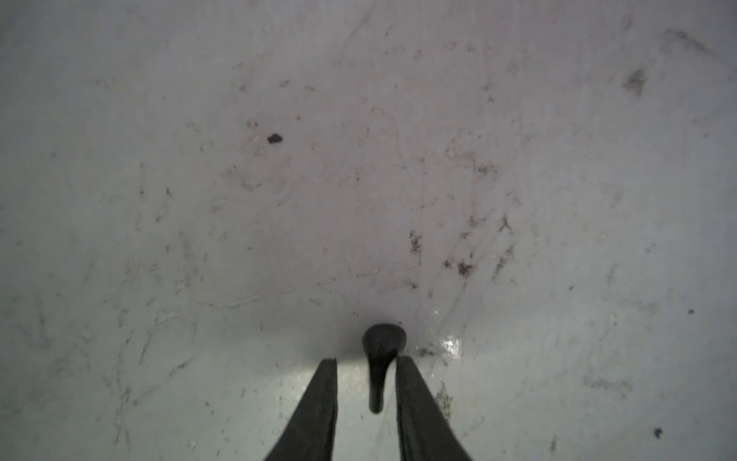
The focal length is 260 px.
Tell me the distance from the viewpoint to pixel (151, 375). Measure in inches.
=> ~4.0 inches
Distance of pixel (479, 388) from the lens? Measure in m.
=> ~0.107 metres
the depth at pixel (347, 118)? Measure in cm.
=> ~9.1 centimetres
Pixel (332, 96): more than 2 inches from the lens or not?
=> Yes
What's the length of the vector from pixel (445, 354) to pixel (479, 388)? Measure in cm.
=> ~2.1 centimetres
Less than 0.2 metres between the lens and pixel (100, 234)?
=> Yes
